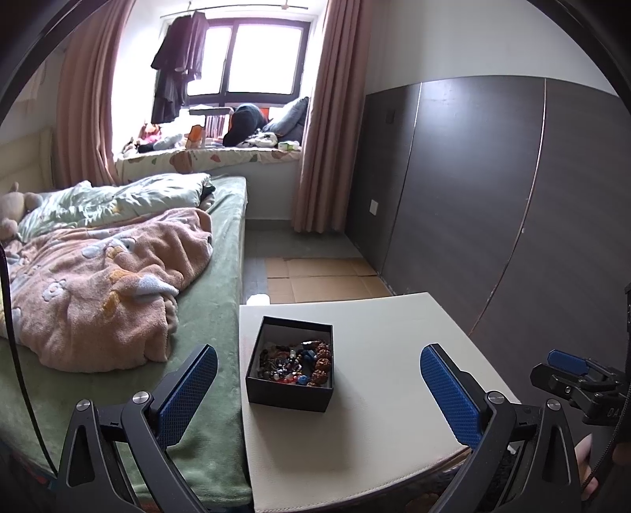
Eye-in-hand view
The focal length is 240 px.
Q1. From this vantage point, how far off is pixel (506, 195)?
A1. 59.1 cm.

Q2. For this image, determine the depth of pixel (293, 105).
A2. 166.9 cm.

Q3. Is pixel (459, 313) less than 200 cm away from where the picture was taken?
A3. Yep.

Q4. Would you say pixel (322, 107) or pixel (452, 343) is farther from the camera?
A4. Pixel (322, 107).

